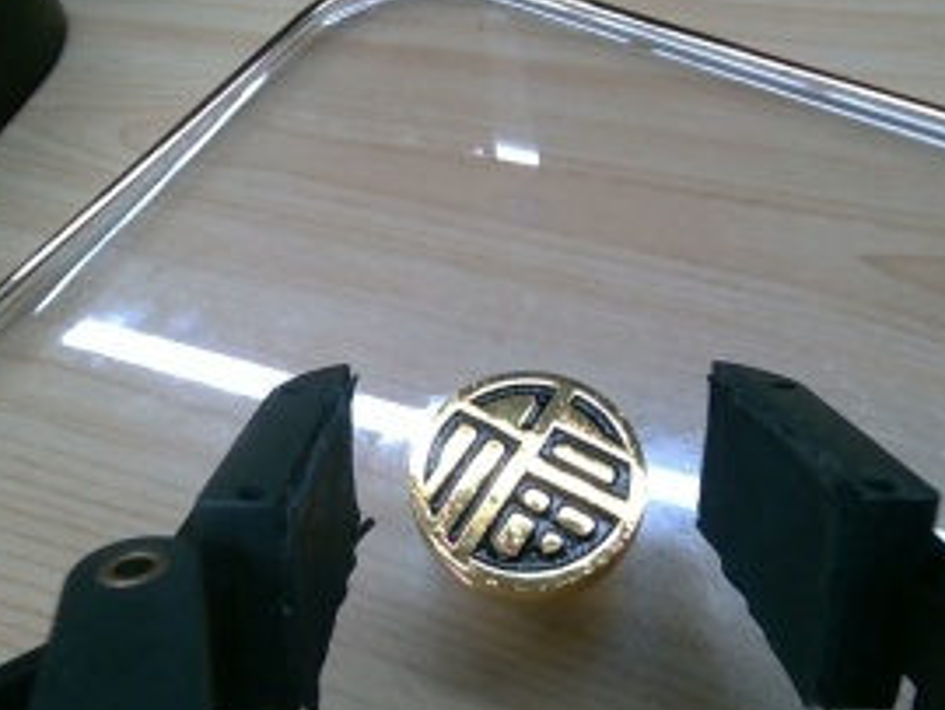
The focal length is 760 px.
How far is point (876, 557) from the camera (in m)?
0.068
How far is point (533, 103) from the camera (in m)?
0.186
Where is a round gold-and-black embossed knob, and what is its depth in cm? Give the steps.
Position in the image: (526, 459)
Endpoints: (411, 486), (645, 486)
Size in pixels = 645 − 411 = 234 px
Physical size ≈ 2.7 cm
Distance = focal length × physical size / size in pixels = 760 × 2.7 / 234 = 8.8 cm
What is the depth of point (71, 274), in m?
0.173
